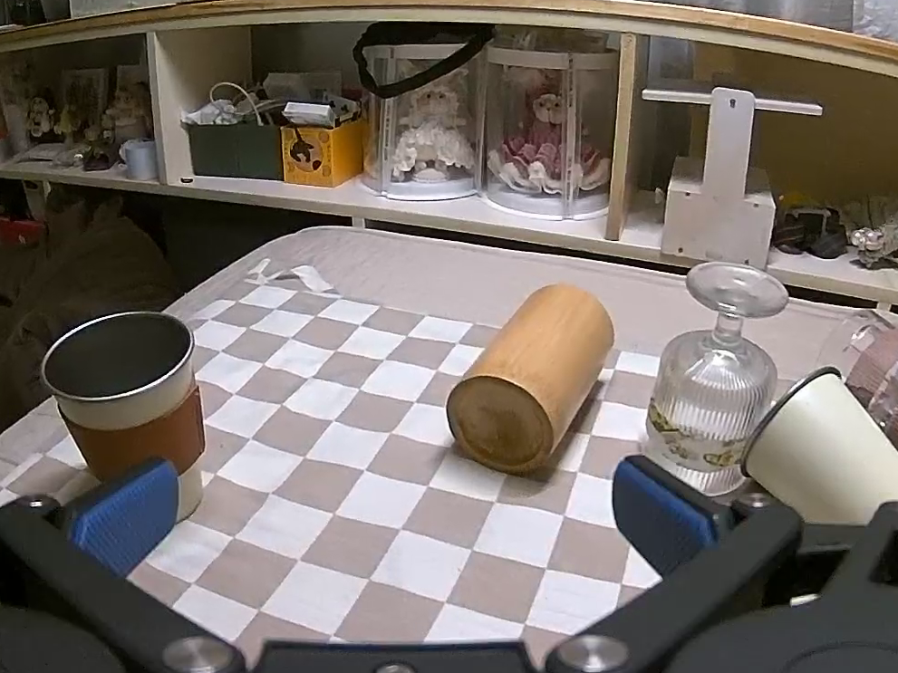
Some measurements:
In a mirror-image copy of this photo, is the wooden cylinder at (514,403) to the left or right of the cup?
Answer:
left
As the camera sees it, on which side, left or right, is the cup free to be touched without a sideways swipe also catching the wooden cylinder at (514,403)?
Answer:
left
